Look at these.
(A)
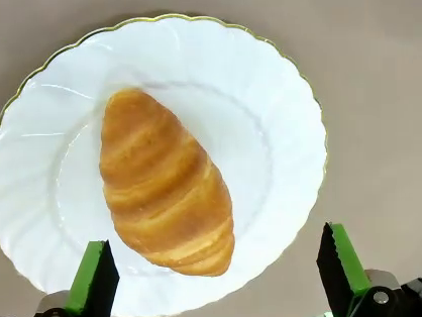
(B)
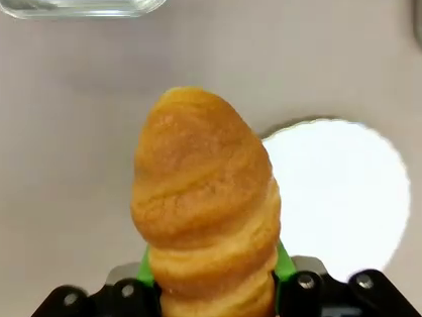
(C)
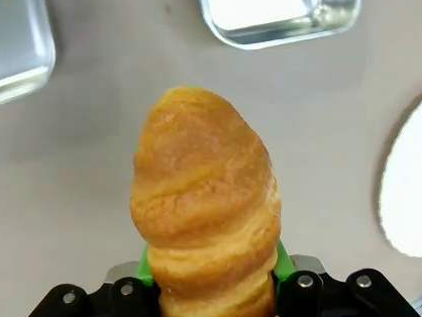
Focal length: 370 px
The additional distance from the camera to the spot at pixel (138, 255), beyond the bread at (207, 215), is 26 centimeters.
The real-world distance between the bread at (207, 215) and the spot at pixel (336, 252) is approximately 35 centimeters.
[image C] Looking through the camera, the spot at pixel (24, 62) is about 28 centimeters away.
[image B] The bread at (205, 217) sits 10 centimeters from the camera.
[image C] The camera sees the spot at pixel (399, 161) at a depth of 36 centimeters.
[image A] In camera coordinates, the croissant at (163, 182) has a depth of 18 centimeters.
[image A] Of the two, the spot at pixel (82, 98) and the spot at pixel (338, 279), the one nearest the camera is the spot at pixel (338, 279).
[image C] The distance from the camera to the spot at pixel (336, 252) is 40 centimeters.
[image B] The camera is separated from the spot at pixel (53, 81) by 27 centimeters.
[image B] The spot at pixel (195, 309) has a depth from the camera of 11 centimeters.
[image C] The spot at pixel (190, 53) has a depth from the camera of 30 centimeters.
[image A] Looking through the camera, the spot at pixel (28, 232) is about 20 centimeters away.
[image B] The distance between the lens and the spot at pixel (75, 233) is 32 centimeters.
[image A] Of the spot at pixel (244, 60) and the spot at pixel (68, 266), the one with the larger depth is the spot at pixel (68, 266).
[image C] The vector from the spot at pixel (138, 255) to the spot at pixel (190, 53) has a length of 20 centimeters.
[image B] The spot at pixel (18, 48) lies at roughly 26 centimeters from the camera.
